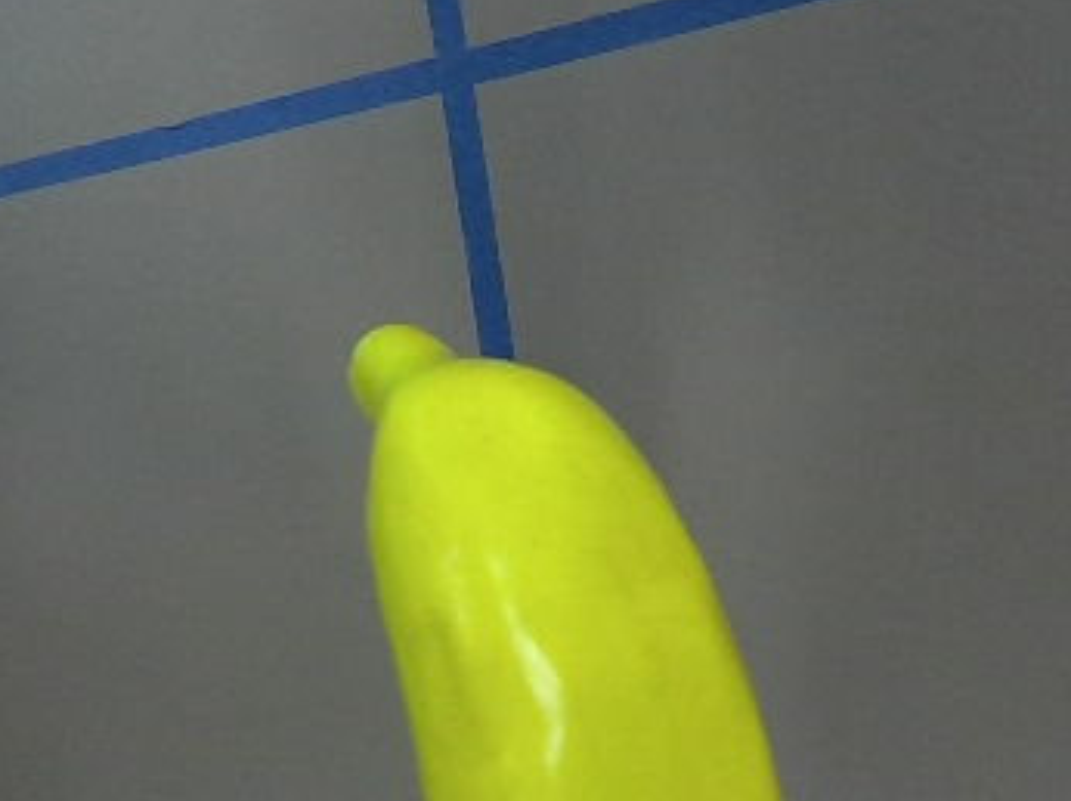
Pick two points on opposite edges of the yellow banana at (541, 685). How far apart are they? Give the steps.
Real size ≈ 3.7 cm
Opposite edges: (410, 711), (736, 649)
Size in pixels = sqrt((736 - 410)^2 + (711 - 649)^2) = 332 px
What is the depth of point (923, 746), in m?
0.35
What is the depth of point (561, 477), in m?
0.16
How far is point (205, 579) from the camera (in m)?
0.43
